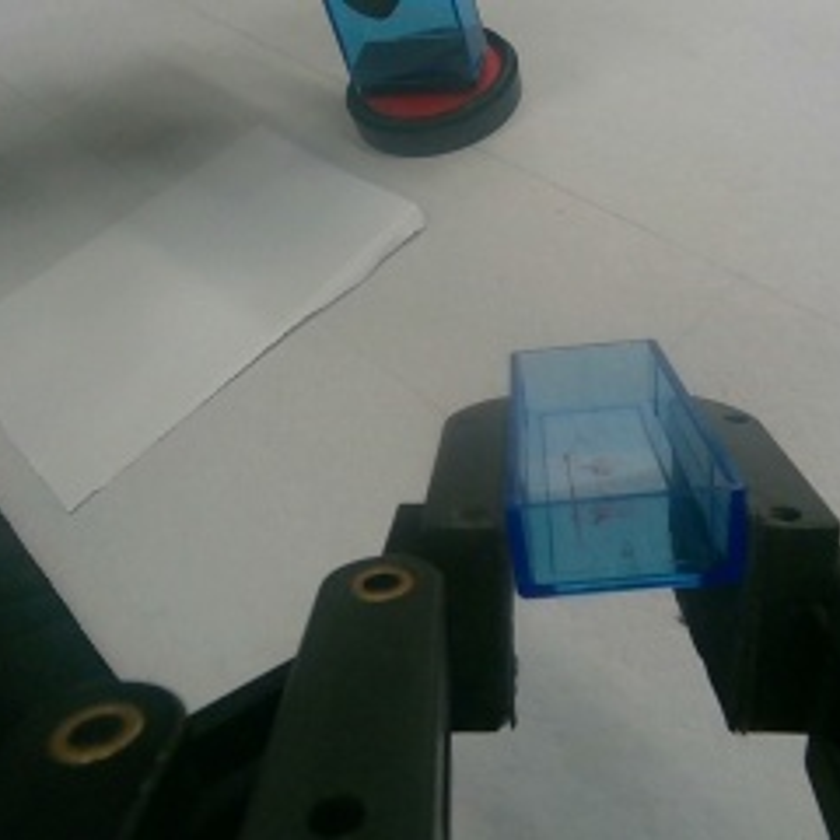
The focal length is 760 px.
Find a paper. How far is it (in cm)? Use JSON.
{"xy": [103, 351], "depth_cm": 25.7}
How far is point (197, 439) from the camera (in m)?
0.230
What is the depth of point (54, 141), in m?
0.335
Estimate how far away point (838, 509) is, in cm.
18.5
